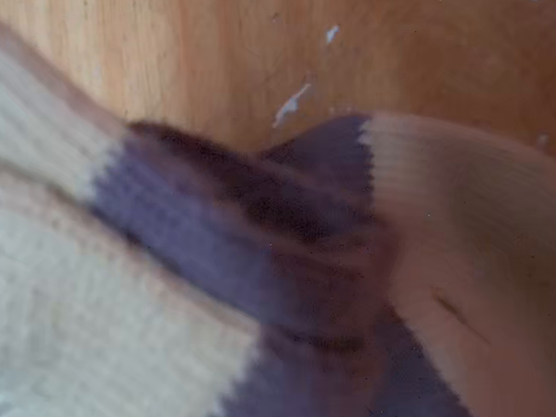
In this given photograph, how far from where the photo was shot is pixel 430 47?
130 mm

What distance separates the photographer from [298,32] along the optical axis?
130mm

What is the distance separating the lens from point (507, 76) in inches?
5.07

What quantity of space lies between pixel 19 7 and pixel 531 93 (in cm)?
12.6

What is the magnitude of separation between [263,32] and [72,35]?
0.05 meters

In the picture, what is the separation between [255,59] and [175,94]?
21 millimetres

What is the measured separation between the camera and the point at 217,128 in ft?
0.41

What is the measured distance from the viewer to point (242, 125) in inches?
4.89

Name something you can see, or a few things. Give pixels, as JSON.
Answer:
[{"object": "purple sock", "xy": [177, 327]}]

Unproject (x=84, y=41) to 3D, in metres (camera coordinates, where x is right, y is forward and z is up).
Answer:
(-0.052, 0.128, 0.043)

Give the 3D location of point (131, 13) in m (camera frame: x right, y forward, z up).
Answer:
(-0.039, 0.130, 0.049)

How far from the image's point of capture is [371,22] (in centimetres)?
13.1

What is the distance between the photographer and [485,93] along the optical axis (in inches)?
5.03

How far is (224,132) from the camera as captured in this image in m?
0.12
